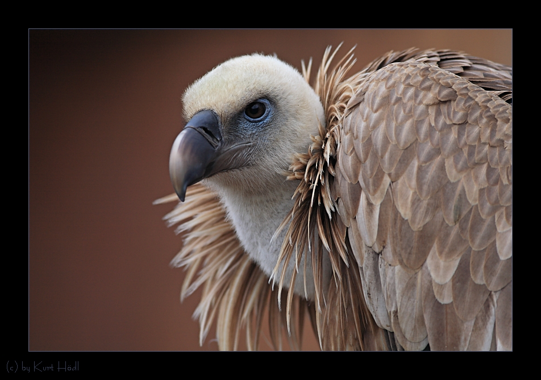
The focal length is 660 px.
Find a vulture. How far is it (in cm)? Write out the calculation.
Location: (349, 202)
Opposite edges: (158, 199), (511, 213)
Span in the image = sqrt((511 - 158)^2 + (213 - 199)^2) = 353 px
True span ≈ 30.0 cm
Distance = focal length * true span / span in the image = 660 * 30.0 / 353 = 56.1 cm
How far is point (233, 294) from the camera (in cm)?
68.5
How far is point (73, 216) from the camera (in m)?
0.793
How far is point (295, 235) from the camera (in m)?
0.580
